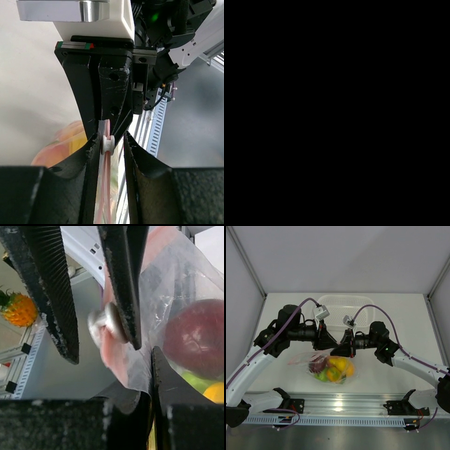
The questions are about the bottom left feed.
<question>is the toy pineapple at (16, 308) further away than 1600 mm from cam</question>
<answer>Nope.</answer>
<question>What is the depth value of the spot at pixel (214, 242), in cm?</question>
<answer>Roughly 56.1 cm from the viewpoint.</answer>
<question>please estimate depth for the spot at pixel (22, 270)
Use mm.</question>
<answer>The depth is 109 mm.</answer>
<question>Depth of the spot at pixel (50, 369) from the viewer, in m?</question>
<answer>About 0.701 m.</answer>
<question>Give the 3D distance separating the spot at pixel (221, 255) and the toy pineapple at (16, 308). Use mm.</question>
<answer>Just about 626 mm.</answer>
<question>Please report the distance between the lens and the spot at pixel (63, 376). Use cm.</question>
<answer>Maybe 65.2 cm.</answer>
